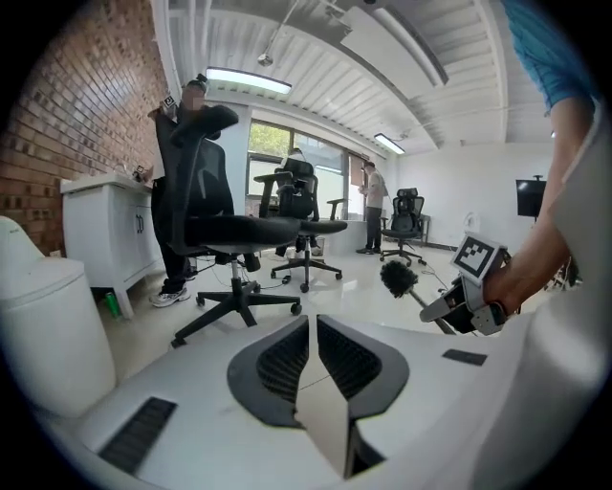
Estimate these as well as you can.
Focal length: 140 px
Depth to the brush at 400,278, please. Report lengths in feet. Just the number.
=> 1.0
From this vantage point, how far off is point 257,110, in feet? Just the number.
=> 7.1
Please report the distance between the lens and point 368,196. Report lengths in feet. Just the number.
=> 7.8
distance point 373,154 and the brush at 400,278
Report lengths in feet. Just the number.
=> 15.8
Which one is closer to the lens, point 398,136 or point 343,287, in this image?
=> point 343,287
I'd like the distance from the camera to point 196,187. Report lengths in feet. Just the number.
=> 1.9
